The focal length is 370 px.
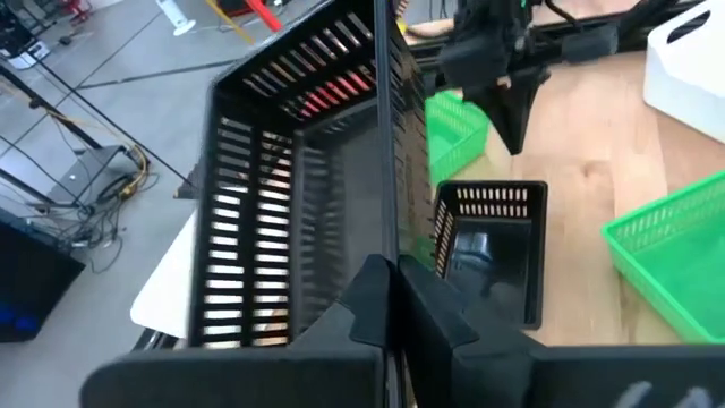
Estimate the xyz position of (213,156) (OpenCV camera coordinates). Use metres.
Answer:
(-0.078, -0.026, 0.187)

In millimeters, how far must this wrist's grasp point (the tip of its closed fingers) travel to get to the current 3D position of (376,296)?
35

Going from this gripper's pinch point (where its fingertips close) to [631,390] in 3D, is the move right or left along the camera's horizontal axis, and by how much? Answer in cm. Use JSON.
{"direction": "right", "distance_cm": 1.6}

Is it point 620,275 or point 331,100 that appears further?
point 620,275

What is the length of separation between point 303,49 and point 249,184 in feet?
0.248

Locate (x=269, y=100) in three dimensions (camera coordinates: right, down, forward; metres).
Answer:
(-0.055, -0.060, 0.207)

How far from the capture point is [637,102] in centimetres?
45.4

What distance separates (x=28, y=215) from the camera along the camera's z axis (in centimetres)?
230.7

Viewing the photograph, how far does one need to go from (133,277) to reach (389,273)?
2.090m

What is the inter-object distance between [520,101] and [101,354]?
1.927m

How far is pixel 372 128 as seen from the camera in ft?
0.648

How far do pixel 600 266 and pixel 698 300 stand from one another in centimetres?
7.4

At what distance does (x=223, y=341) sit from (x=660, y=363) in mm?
171

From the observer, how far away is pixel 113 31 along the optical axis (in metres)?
4.342

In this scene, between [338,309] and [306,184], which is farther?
[306,184]

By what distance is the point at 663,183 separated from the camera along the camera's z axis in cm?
38.2

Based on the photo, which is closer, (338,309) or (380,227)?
(338,309)

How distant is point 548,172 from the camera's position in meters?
0.438

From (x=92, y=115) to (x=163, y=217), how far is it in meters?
1.926

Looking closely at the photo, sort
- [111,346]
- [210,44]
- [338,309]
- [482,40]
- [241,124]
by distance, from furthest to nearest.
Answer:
[210,44] → [111,346] → [482,40] → [241,124] → [338,309]

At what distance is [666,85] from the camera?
40.2 cm

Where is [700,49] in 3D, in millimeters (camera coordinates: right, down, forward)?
(391, -184, 425)

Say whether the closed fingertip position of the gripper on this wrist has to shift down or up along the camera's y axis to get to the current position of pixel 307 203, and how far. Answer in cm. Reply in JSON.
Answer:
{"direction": "up", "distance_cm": 2.1}

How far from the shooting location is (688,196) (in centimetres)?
31.6

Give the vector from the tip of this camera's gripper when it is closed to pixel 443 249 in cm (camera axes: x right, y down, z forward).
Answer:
(7.5, 2.7, 29.2)

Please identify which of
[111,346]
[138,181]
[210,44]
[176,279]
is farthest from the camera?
[210,44]

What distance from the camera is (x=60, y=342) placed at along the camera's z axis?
170.3cm
